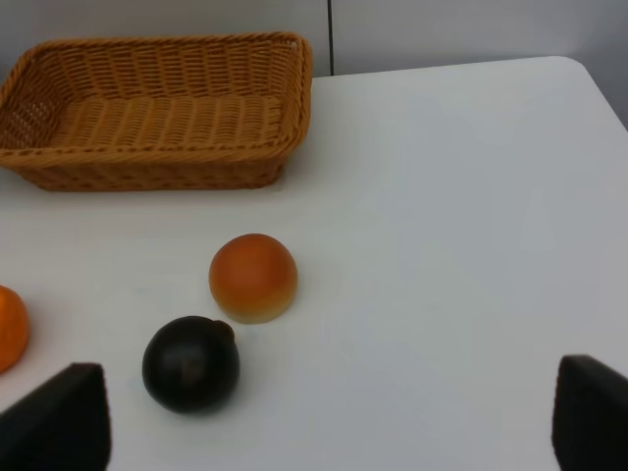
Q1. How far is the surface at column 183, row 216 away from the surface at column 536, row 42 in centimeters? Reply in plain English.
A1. The segment joining the surface at column 183, row 216 and the surface at column 536, row 42 has a length of 44.8 cm.

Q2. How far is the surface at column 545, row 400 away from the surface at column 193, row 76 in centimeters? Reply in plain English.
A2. The segment joining the surface at column 545, row 400 and the surface at column 193, row 76 has a length of 47.4 cm.

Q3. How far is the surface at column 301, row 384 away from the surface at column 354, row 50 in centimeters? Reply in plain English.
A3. The segment joining the surface at column 301, row 384 and the surface at column 354, row 50 has a length of 42.5 cm.

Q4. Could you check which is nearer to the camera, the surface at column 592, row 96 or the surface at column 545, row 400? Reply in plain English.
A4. Comparing how far the surface at column 592, row 96 and the surface at column 545, row 400 are from the camera, the nearer is the surface at column 545, row 400.

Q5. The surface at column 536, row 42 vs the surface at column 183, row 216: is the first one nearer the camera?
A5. No

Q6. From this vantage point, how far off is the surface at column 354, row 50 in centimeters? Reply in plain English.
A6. The estimated depth of the surface at column 354, row 50 from the camera is 69.4 cm.

